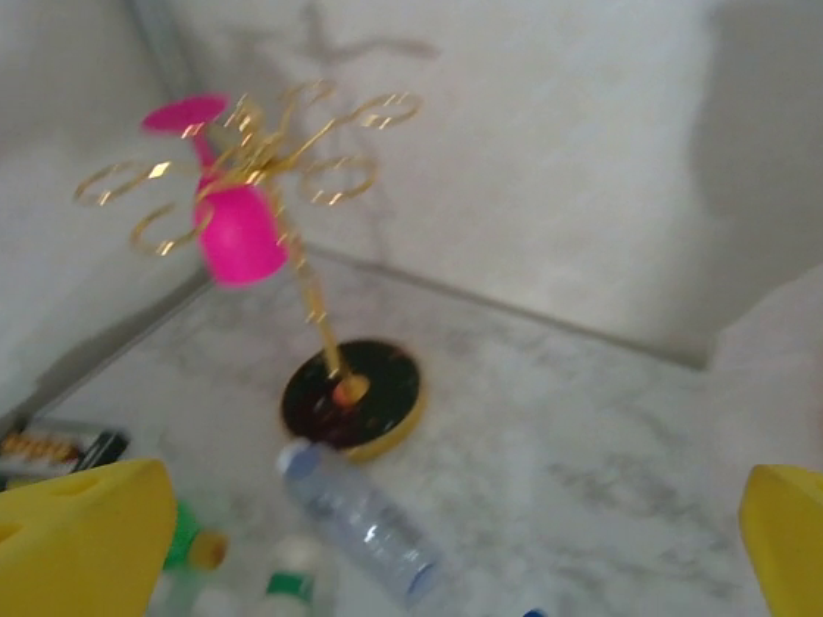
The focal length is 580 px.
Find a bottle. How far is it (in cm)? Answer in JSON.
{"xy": [357, 517], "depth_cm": 46.2}
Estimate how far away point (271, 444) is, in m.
0.593
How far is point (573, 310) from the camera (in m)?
0.651
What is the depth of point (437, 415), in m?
0.592
